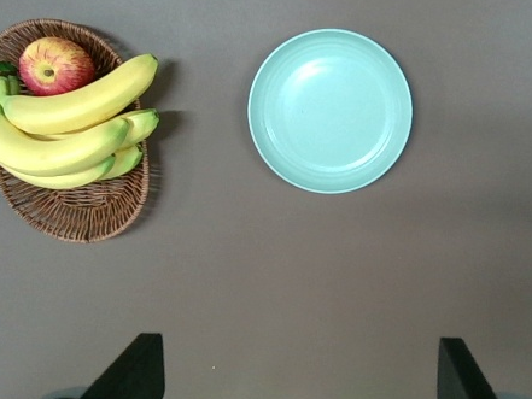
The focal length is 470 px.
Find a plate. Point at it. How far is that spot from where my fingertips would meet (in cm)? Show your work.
Where the fingertips would meet: at (301, 363), depth ≈ 16.4 cm
Plate: at (331, 104), depth ≈ 58.4 cm
Ahead = object depth - fingertip depth = 58.4 - 16.4 = 42.0 cm
Right of the fingertips ≈ 1.1 cm
Down from the fingertips ≈ -16.6 cm
Total distance = √(ahead² + right² + down²) = √(42.0² + 1.1² + (-16.6)²) = 45.2 cm
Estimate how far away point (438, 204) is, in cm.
61.5
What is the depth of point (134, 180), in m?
0.605
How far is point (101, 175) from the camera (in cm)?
55.2
